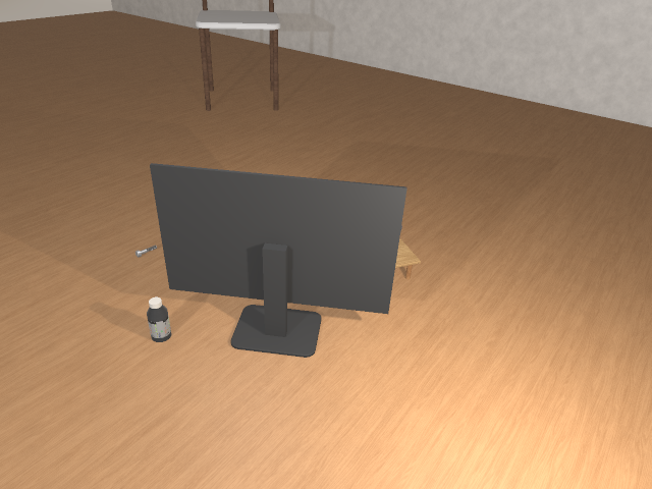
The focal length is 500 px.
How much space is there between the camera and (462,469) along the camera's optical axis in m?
1.015

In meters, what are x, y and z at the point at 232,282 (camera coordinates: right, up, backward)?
(-0.235, -0.096, -1.253)

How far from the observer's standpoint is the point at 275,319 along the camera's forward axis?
49.86 inches

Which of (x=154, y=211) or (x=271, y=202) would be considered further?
(x=154, y=211)

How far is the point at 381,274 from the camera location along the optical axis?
118.4cm

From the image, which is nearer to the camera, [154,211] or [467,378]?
[467,378]

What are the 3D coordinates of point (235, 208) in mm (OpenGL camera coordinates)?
(-206, 82, -1134)

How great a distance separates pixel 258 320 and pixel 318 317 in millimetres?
164

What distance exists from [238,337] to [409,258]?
57.1 cm

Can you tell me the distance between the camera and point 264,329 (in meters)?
1.317

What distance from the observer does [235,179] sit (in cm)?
109.4

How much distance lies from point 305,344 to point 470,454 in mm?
463

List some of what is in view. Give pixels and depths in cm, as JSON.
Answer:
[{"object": "monitor", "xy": [279, 247], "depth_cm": 116.2}, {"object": "bottle", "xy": [158, 321], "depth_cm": 123.6}]

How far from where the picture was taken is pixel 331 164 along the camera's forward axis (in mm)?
2251

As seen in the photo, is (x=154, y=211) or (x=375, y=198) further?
(x=154, y=211)

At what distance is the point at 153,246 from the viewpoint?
5.279ft

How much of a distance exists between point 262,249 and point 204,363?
31.9 cm

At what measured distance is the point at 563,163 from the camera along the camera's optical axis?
7.809ft
